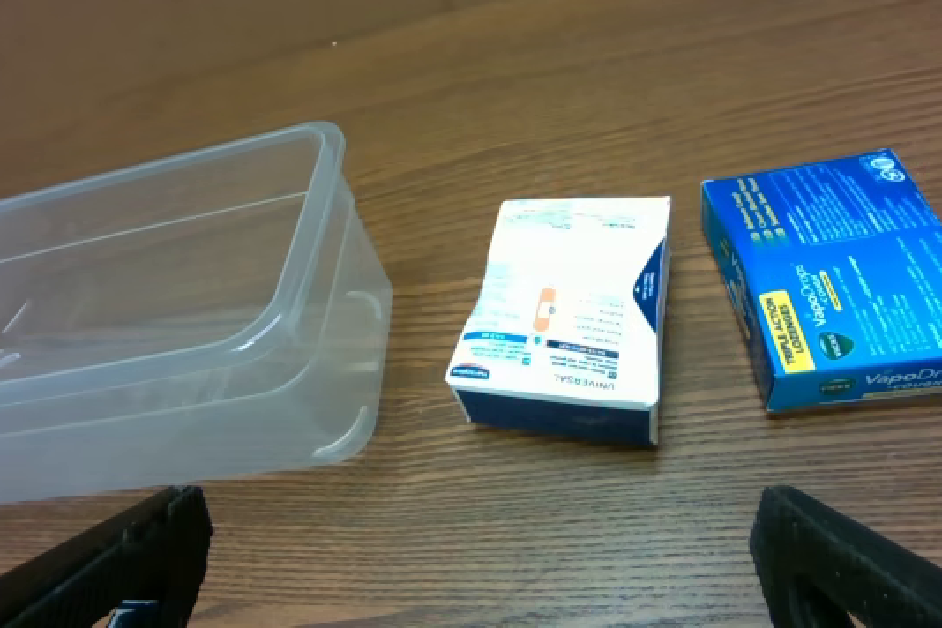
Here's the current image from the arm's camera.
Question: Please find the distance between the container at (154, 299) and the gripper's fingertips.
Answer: approx. 31.5 centimeters

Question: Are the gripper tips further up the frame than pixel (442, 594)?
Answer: yes

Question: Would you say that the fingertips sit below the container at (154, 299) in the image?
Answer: yes

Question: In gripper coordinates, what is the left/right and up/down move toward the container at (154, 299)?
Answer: left: 19.3 centimeters; down: 6.6 centimeters

